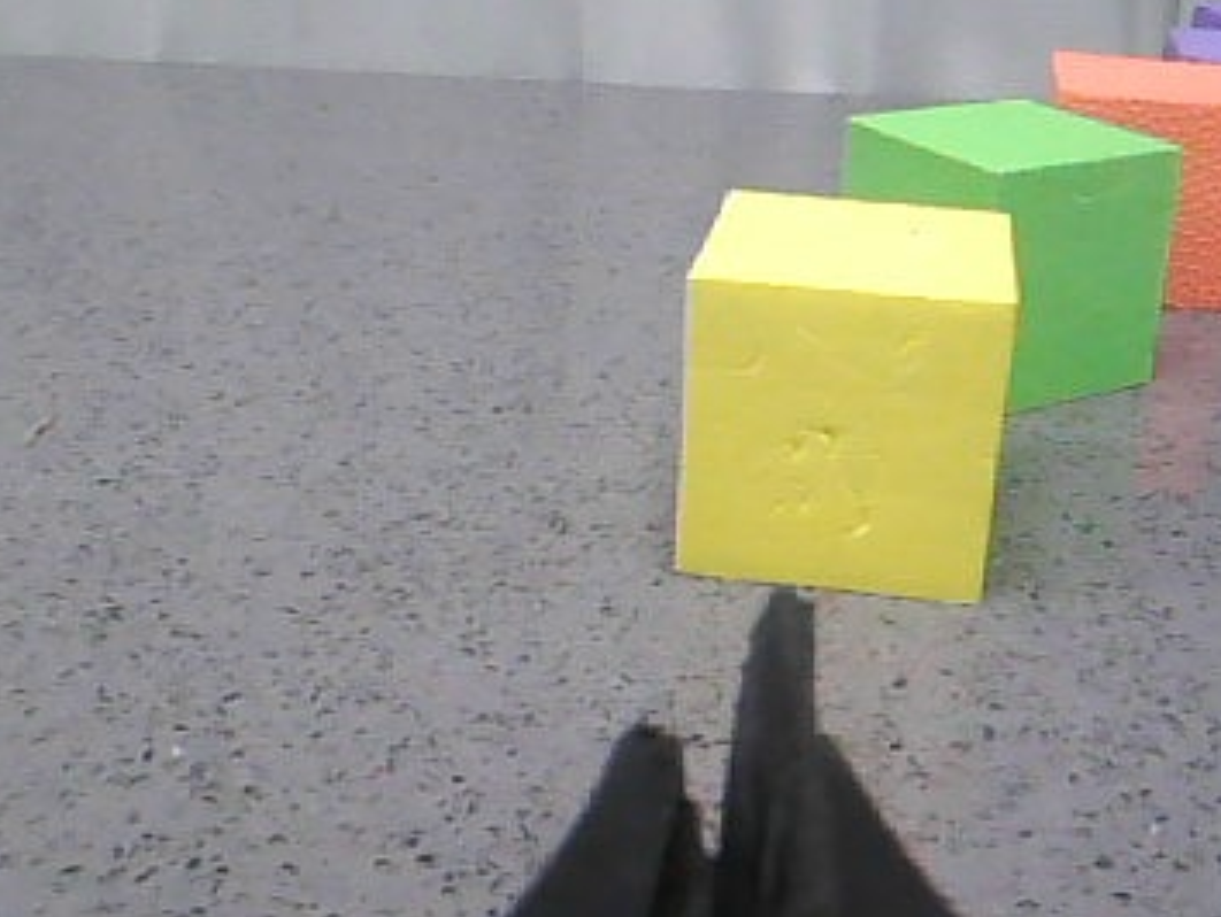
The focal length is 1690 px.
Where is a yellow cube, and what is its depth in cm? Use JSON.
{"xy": [853, 322], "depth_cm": 30.6}
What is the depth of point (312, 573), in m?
0.324
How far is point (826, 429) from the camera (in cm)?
31.6
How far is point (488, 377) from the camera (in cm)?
42.2
